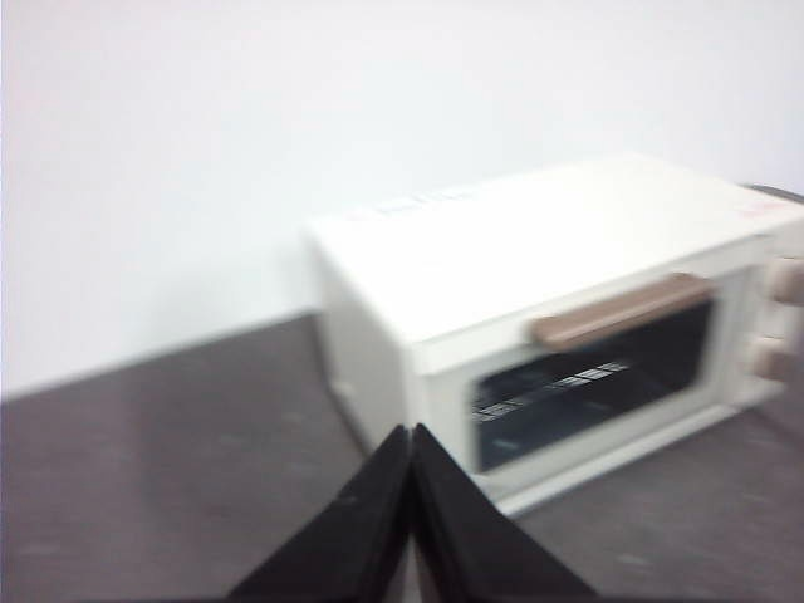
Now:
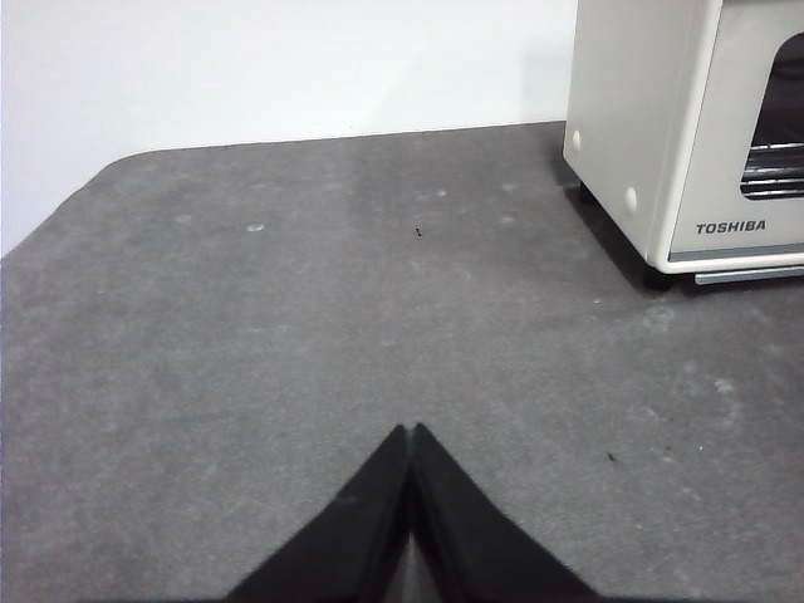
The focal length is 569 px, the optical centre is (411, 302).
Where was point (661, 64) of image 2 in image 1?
[381, 394]
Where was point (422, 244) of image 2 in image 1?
[210, 528]
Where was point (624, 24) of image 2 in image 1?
[349, 335]
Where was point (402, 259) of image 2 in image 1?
[191, 558]
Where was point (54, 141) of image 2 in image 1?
out of view
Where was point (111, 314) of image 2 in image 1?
out of view
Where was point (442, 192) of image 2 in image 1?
[223, 439]
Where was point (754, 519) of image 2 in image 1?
out of view
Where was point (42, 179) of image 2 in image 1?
out of view
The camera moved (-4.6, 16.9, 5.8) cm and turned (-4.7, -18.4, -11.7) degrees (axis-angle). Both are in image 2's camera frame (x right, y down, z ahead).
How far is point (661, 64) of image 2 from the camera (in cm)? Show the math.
Match in image 1: (381, 394)
Lens distortion: small
Without the rotation = (381, 394) rotated by (4.7, 18.4, 11.7) degrees = (552, 360)
Parallax in y = 360 - 64 = 296 px
Pixels from centre = 360 - 302 = 58 px
Depth = (focal length * move down - pixels from centre * move ahead) / parallax = (569 * 16.9 - 58 * 5.8) / 296 = (9616.1 - 336.4) / 296 = 9279.7 / 296 = 31.4 cm
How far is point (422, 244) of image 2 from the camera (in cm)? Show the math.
Match in image 1: (210, 528)
Lens distortion: small
Without the rotation = (210, 528) rotated by (4.7, 18.4, 11.7) degrees = (369, 439)
Parallax in y = 439 - 244 = 195 px
Pixels from centre = 439 - 302 = 137 px
Depth = (focal length * move down - pixels from centre * move ahead) / parallax = (569 * 16.9 - 137 * 5.8) / 195 = (9616.1 - 794.6) / 195 = 8821.5 / 195 = 45.2 cm
